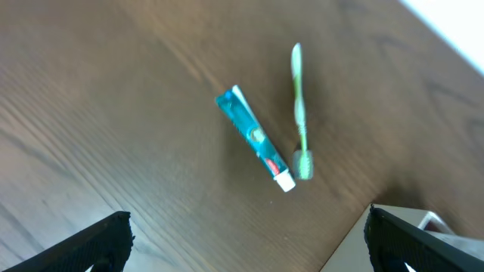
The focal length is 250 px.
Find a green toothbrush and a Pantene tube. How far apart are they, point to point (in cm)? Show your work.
Green toothbrush: pixel (303, 165), depth ~ 30.5 cm
Pantene tube: pixel (231, 101), depth ~ 31.2 cm
Difference in the image plane ~ 12.1 cm
Depth difference = 31.2 - 30.5 = 0.7 cm
Distance = sqrt(difference in the image plane**2 + depth difference**2) = sqrt(12.1**2 + 0.7**2) = 12.1 cm
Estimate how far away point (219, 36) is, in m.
0.336
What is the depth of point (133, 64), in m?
0.305
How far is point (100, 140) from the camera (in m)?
0.281
